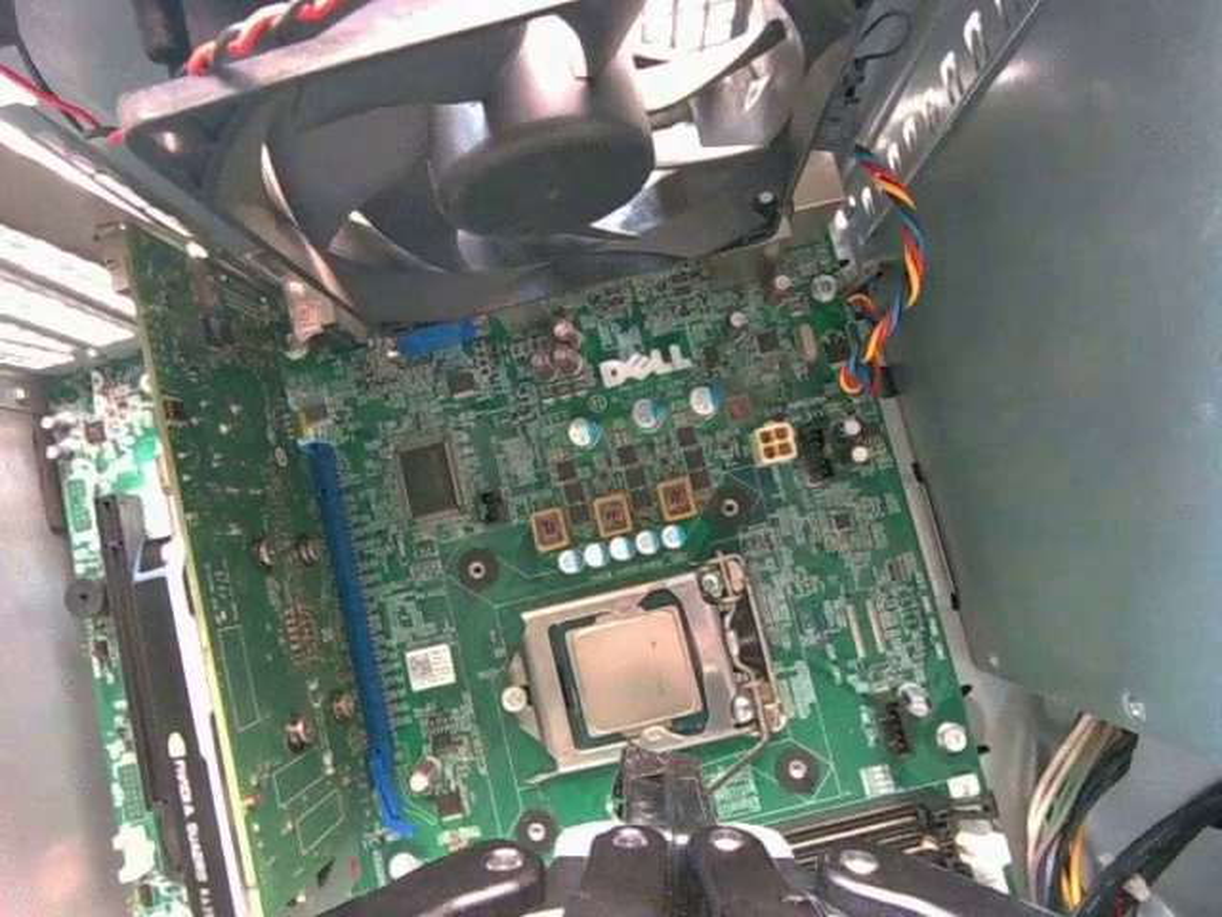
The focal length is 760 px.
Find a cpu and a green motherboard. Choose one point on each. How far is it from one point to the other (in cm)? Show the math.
Cpu: pixel (631, 671), depth ≈ 20.9 cm
Green motherboard: pixel (571, 461), depth ≈ 22.2 cm
Gap across the image ≈ 6.1 cm
Depth gap = 22.2 − 20.9 = 1.3 cm
Total distance = √(gap across the image² + depth gap²) = √(6.1² + 1.3²) = 6.2 cm
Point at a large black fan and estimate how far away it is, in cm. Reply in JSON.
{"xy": [514, 144], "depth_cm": 11.2}
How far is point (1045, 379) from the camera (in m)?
0.150
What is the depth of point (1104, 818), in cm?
21.4
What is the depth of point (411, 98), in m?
0.104
